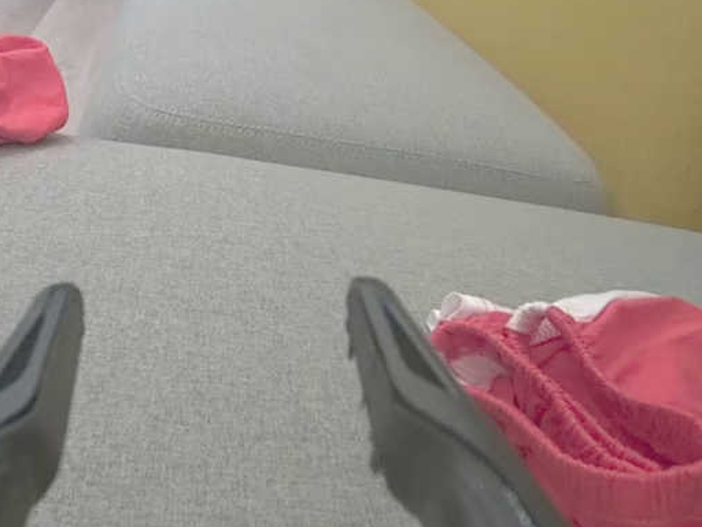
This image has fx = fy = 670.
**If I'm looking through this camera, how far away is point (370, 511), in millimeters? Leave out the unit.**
243

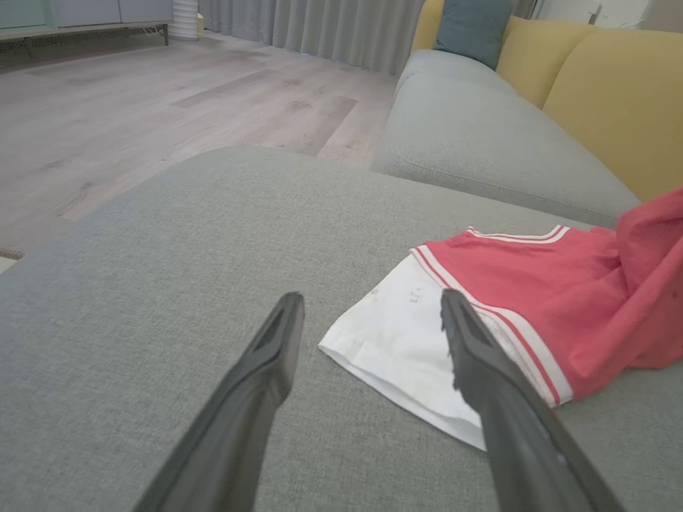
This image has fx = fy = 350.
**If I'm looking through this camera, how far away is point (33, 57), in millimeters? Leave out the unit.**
1902

